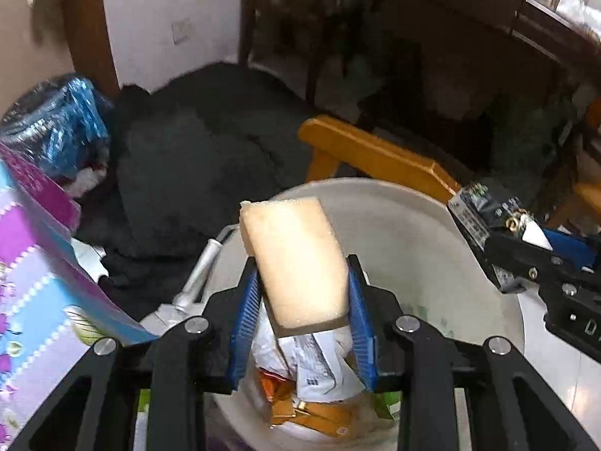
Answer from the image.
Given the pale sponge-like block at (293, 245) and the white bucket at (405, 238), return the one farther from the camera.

the white bucket

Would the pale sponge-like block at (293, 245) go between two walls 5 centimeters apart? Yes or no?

yes

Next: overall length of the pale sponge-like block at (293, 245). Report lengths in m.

0.052 meters

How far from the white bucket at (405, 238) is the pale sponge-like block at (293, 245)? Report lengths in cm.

21.9 centimeters

